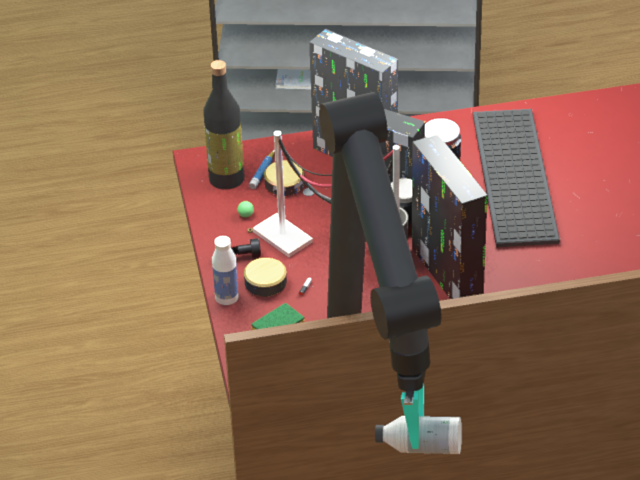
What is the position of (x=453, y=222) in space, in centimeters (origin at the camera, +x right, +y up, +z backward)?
(25.5, 3.3, -384.9)

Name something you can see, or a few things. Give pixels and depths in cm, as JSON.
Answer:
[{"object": "marker", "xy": [261, 171], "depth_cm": 427.8}, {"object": "can", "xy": [288, 179], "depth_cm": 422.7}]

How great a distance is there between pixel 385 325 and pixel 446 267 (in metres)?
0.806

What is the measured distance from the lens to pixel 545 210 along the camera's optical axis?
4.159 meters

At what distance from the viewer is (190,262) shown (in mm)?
5375

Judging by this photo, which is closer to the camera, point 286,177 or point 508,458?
point 508,458

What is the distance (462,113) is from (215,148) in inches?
23.28

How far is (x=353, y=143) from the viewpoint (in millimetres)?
3249

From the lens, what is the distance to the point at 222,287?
13.013ft

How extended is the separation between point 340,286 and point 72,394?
63.92 inches

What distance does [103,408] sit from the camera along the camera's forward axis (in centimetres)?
498.4

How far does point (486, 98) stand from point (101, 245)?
1.237m

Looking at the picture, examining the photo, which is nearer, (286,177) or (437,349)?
(437,349)

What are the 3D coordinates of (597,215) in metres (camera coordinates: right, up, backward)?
(0.575, 0.051, -4.169)

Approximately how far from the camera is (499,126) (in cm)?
436.9

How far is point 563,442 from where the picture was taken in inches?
153.19

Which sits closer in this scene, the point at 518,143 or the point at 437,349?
the point at 437,349

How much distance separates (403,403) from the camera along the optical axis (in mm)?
3261
